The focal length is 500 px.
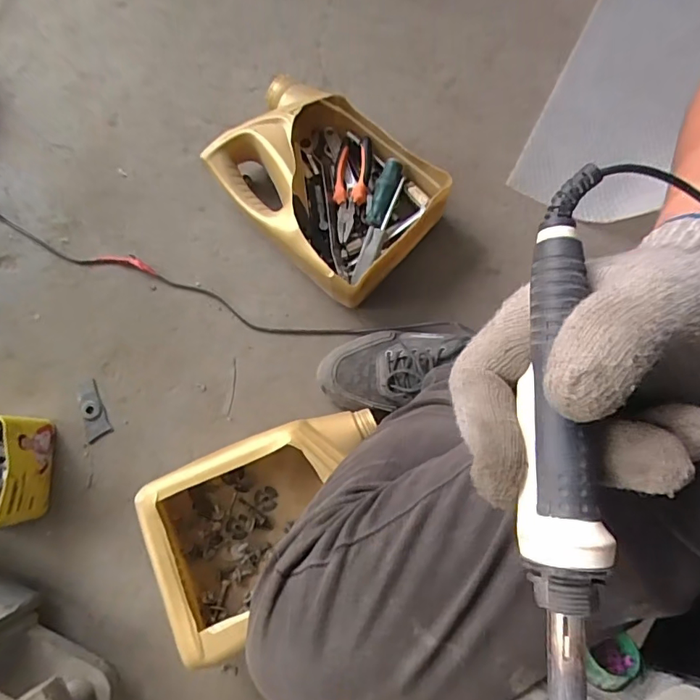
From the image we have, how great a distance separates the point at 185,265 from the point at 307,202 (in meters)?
0.195

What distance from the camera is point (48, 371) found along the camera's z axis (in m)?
0.688

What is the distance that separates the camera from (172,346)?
27.32 inches

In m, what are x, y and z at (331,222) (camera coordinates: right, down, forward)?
(-0.026, -0.178, 0.703)

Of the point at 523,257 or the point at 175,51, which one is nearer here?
the point at 523,257

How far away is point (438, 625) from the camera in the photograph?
23.4 cm

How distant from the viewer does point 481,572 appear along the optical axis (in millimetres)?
241

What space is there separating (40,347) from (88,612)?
0.353 metres

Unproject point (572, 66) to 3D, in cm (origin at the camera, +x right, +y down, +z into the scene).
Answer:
(36.0, -45.9, 81.4)

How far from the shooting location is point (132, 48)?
79.1cm

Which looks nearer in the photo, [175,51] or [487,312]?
[487,312]

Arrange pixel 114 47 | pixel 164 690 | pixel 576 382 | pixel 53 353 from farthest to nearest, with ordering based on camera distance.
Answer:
pixel 114 47
pixel 53 353
pixel 164 690
pixel 576 382

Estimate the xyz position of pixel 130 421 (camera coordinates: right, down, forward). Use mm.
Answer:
(-293, 95, 672)

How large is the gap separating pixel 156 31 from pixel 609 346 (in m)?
0.892

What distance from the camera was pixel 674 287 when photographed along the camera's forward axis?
17.1cm

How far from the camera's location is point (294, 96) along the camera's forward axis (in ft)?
2.268

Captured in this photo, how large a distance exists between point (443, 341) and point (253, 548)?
35.2cm

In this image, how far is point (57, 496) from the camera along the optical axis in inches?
25.92

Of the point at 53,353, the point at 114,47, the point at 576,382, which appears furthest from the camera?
the point at 114,47

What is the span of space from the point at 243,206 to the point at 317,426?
12.12 inches

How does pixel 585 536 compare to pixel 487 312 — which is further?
pixel 487 312

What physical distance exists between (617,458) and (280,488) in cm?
52.5

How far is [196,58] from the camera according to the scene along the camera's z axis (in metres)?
0.794
